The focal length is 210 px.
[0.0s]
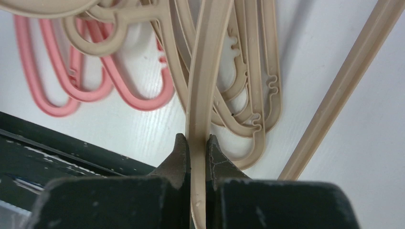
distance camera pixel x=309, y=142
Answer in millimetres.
269
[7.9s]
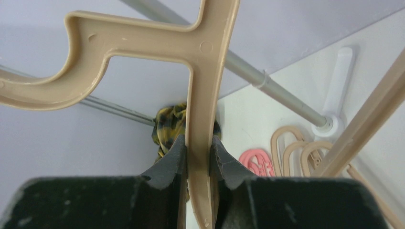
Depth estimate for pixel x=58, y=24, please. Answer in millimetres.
504
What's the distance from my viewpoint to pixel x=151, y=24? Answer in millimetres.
85
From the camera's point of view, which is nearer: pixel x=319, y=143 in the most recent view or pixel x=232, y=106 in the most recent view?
pixel x=319, y=143 in the most recent view
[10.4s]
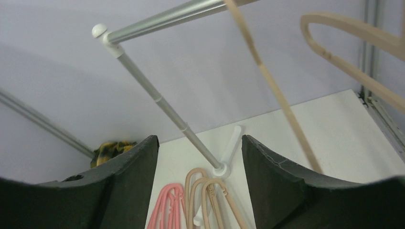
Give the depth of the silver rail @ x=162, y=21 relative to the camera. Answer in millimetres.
258
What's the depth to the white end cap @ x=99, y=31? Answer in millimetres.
359
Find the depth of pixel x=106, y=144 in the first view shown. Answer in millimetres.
314
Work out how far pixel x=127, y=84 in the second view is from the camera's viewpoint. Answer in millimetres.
727
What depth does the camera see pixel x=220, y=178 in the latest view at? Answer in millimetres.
680
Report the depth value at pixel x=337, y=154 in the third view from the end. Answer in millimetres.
268
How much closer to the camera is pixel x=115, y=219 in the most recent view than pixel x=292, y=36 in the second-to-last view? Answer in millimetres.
422
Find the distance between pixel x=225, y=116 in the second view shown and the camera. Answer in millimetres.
722
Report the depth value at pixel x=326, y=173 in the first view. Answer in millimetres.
275
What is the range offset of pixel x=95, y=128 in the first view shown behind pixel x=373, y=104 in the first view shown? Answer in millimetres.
61
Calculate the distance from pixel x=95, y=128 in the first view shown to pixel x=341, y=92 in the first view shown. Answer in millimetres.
340
